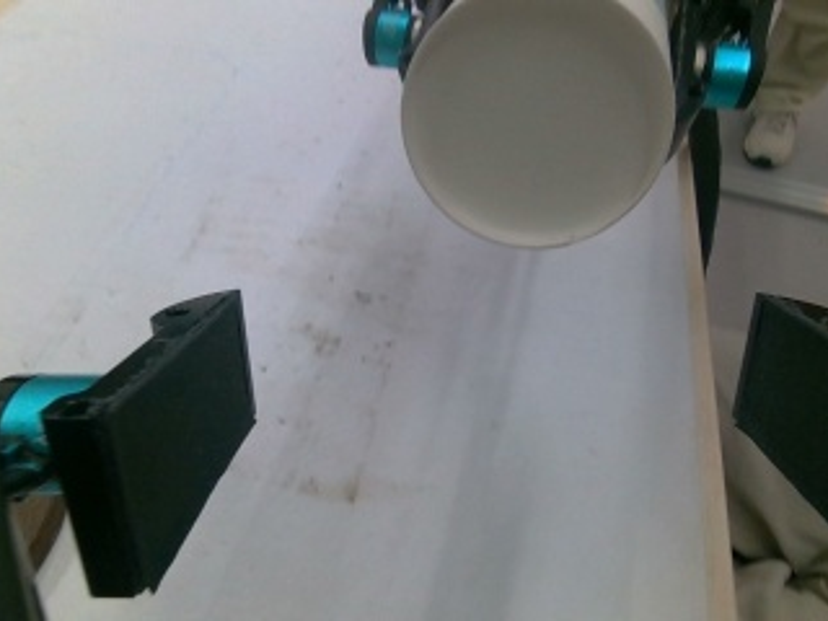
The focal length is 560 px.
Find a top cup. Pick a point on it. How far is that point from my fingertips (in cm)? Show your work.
Where the fingertips would meet: at (490, 347), depth ≈ 11.4 cm
Top cup: at (539, 102), depth ≈ 10.9 cm
Ahead = object depth - fingertip depth = 10.9 - 11.4 = -0.5 cm
Right of the fingertips ≈ 0.9 cm
Down from the fingertips ≈ -4.8 cm
Distance = √(ahead² + right² + down²) = √((-0.5)² + 0.9² + (-4.8)²) = 4.9 cm
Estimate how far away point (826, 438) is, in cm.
6.9
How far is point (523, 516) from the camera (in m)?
0.224
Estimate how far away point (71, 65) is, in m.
0.387
